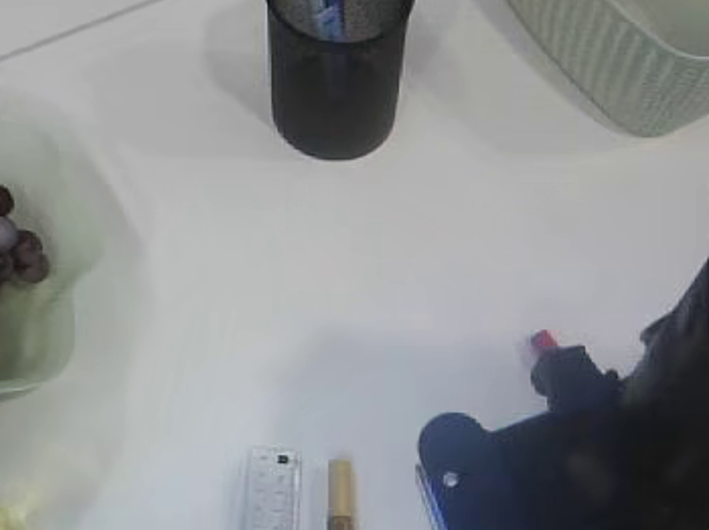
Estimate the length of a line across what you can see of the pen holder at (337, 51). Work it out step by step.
True span ≈ 7.5 cm
Edges: (270, 53), (403, 44)
Span in pixels = √((403 − 270)² + (53 − 44)²) = 133 px
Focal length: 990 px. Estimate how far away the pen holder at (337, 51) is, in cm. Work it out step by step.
Distance = focal length × true span ÷ span in pixels = 990 × 7.5 ÷ 133 = 55.8 cm
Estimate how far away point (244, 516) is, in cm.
52.9
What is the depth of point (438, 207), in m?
0.62
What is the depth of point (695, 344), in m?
0.29
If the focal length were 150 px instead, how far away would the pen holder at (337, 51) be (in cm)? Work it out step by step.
Distance = focal length × true span ÷ span in pixels = 150 × 7.5 ÷ 133 = 8.5 cm
